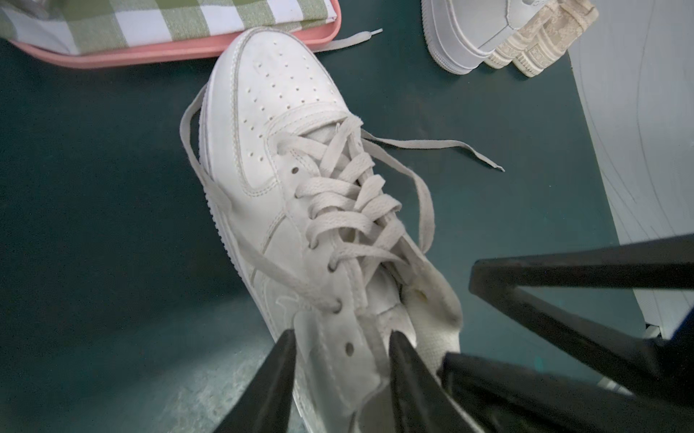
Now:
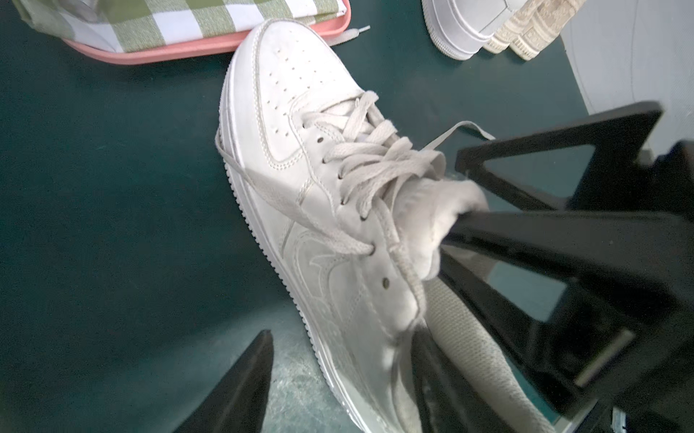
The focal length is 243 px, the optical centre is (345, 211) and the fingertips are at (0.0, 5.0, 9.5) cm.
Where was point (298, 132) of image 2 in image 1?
[273, 158]
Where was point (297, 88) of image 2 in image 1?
[276, 108]
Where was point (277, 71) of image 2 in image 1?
[256, 87]
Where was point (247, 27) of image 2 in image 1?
[223, 31]
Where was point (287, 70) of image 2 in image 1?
[267, 87]
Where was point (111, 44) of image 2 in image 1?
[65, 44]
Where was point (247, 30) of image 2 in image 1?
[224, 36]
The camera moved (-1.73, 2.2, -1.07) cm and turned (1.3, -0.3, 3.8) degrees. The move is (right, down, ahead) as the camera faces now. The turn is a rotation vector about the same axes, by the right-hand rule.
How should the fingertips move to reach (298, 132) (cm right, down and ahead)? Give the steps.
In image 1: (273, 158)
Lens distortion: small
Corrected for the turn = (273, 158) rotated by (-1.3, 0.3, -3.8) degrees = (272, 169)
Disparity in y = 169 − 132 = 37 px
Pixels from centre = 169 − 211 = -42 px
Depth = (focal length × move down − pixels from centre × move ahead) / disparity = (243 × 2.2 − (-42) × (-1.07)) / 37 = (534.6 − 44.94) / 37 = 489.66 / 37 = 13.2 cm
Right of the camera ≈ -2.6 cm
Down from the camera ≈ -4.1 cm
Offset = (right, down, depth) − fingertips = (-2.6, -4.1, 13.2) − (0.0, 5.0, 9.5) = (-2.6, -9.1, 3.7) cm
Would the fingertips close on that exact spot? no
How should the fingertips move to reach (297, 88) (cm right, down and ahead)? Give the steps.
In image 1: (276, 108)
Lens distortion: small
Corrected for the turn = (276, 108) rotated by (-1.3, 0.3, -3.8) degrees = (272, 119)
Disparity in y = 119 − 88 = 31 px
Pixels from centre = 119 − 211 = -92 px
Depth = (focal length × move down − pixels from centre × move ahead) / disparity = (243 × 2.2 − (-92) × (-1.07)) / 31 = (534.6 − 98.44) / 31 = 436.16 / 31 = 14.1 cm
Right of the camera ≈ -2.8 cm
Down from the camera ≈ -6.7 cm
Offset = (right, down, depth) − fingertips = (-2.8, -6.7, 14.1) − (0.0, 5.0, 9.5) = (-2.8, -11.7, 4.6) cm
Would the fingertips close on that exact spot? no
